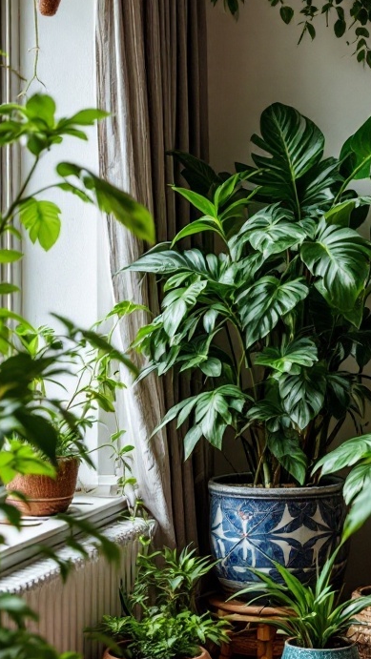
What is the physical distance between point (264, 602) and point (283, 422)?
0.55 m

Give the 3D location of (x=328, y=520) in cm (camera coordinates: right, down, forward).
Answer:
(42, 55, 314)

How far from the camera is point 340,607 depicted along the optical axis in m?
2.91

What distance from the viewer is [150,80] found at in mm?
3220

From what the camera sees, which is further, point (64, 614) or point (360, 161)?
point (360, 161)

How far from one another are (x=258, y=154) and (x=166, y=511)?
1.33 meters

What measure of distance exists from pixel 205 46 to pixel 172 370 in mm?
1192

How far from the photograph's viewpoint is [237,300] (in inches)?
120

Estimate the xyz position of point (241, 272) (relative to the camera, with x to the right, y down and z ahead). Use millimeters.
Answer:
(157, -159, 3038)

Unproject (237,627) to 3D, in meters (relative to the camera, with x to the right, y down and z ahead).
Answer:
(0.16, 0.91, 3.30)

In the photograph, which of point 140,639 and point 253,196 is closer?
point 140,639

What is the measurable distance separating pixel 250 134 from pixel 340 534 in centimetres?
145

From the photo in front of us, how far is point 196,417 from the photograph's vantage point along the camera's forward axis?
3022 mm

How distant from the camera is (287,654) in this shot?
2.89 m

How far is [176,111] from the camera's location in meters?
3.47

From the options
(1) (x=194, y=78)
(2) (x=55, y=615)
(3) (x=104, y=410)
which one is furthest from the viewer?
(1) (x=194, y=78)

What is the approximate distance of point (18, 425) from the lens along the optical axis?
1.56 m

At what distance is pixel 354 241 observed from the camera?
2955mm

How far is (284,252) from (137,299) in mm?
506

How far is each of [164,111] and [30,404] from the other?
1.00 m

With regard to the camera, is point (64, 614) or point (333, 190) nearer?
point (64, 614)

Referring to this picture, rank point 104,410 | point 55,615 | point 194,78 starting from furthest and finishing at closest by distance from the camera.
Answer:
point 194,78, point 104,410, point 55,615

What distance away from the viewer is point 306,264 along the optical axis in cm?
293
